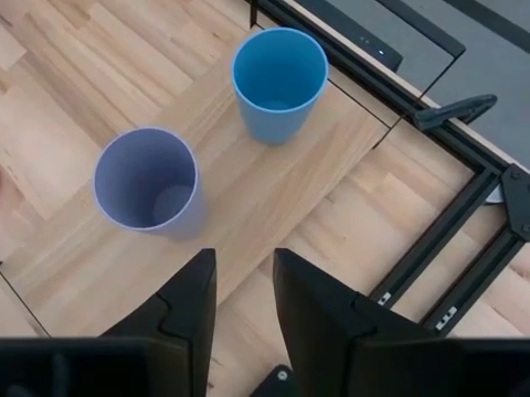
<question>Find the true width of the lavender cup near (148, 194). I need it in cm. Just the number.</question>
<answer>8.0</answer>
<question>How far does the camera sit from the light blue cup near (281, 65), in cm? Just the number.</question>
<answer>33.7</answer>
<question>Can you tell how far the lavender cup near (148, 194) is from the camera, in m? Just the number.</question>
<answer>0.359</answer>
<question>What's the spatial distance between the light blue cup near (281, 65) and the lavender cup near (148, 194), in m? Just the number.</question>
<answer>0.179</answer>
